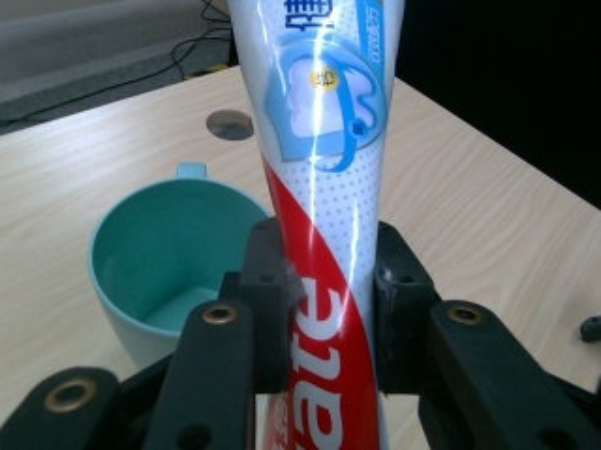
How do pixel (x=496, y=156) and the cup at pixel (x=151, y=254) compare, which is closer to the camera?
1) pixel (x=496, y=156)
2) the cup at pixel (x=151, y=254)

2

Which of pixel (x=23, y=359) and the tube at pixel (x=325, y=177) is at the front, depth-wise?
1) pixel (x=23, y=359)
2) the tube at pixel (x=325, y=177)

2

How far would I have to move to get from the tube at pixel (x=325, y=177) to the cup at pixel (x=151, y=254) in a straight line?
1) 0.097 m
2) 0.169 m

2

